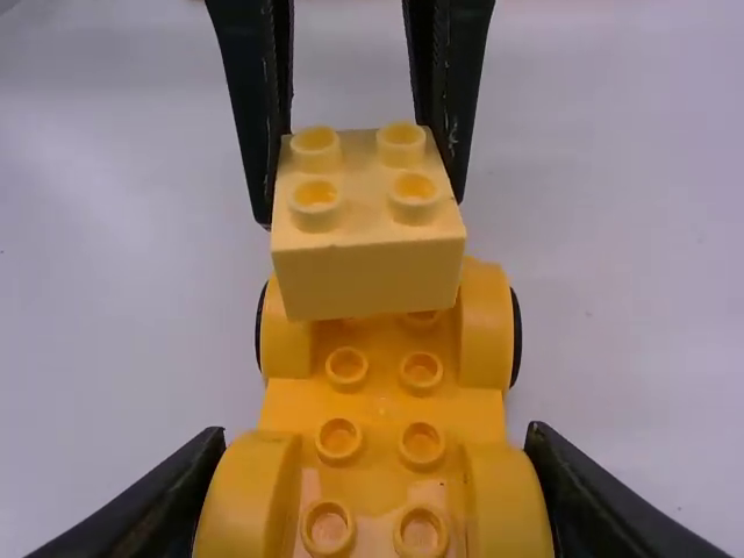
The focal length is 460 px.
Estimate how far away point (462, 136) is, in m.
0.09
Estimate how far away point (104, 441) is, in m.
0.11
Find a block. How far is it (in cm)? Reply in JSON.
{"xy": [367, 229], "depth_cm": 7.9}
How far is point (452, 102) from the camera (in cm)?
9.0
